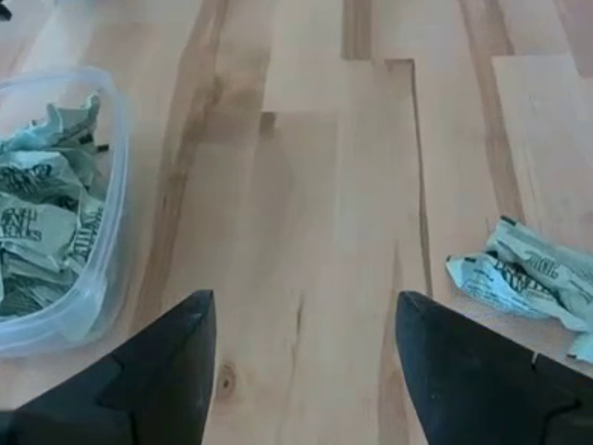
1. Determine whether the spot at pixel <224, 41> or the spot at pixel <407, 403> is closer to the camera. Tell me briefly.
I'd say the spot at pixel <407, 403>.
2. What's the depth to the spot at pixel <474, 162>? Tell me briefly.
24.9 cm or so.
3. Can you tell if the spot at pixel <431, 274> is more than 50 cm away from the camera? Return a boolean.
False
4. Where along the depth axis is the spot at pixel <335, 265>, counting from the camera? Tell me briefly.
It's roughly 22.3 cm from the lens.
